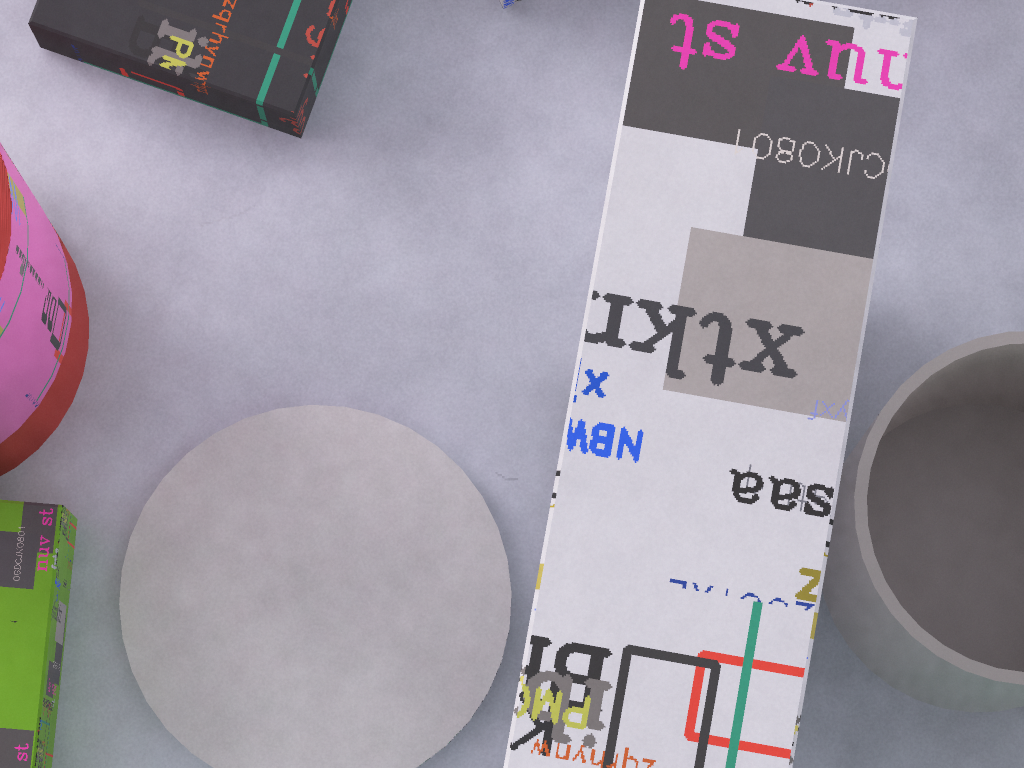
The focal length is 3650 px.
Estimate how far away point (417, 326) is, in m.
0.97
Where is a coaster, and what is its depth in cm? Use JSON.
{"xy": [315, 594], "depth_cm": 95.6}
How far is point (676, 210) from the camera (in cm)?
70.0
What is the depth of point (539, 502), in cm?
96.4
